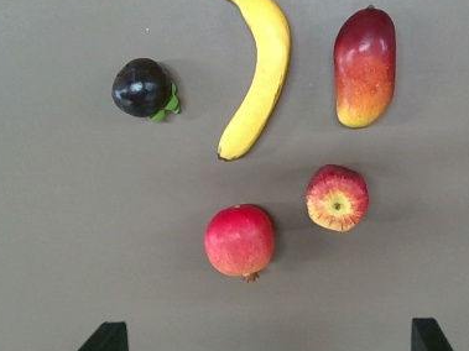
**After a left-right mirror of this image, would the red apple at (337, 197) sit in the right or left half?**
Left.

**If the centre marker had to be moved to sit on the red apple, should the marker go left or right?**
Right.

